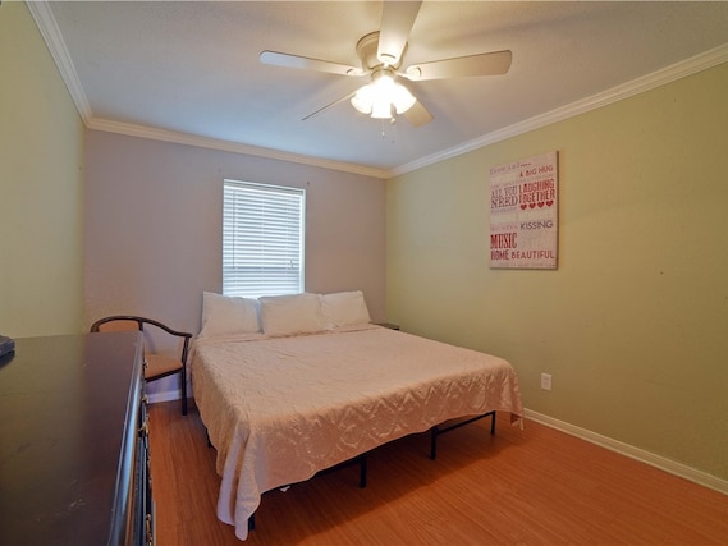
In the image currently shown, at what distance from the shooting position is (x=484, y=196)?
311 cm

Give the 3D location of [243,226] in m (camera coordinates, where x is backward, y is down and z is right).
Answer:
(-3.33, -0.46, -1.20)

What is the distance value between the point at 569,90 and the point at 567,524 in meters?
2.51

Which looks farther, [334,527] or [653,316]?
[653,316]

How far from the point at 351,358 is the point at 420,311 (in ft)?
5.14

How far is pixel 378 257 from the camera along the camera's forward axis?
13.9 feet

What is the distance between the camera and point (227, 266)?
325cm

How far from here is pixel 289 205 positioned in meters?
3.60

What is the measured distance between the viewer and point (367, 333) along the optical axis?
3293 mm

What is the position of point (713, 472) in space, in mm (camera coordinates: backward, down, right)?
(-1991, 1104, 1925)

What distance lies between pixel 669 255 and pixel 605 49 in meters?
1.24

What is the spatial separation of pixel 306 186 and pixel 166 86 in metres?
1.67

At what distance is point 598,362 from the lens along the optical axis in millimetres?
2441

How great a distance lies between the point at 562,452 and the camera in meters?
2.33

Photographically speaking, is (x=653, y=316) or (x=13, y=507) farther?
(x=653, y=316)

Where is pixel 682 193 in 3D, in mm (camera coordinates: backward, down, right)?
(-2093, -464, 1854)

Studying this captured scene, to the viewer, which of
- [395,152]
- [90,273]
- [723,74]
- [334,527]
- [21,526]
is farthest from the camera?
[395,152]

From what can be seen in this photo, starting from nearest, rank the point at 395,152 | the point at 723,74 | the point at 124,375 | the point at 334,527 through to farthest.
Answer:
the point at 124,375, the point at 334,527, the point at 723,74, the point at 395,152

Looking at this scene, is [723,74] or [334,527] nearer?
[334,527]

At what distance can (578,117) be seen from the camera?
2512mm

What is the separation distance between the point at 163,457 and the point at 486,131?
3425 millimetres

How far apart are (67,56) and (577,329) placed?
142 inches

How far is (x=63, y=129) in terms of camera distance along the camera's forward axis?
192 cm
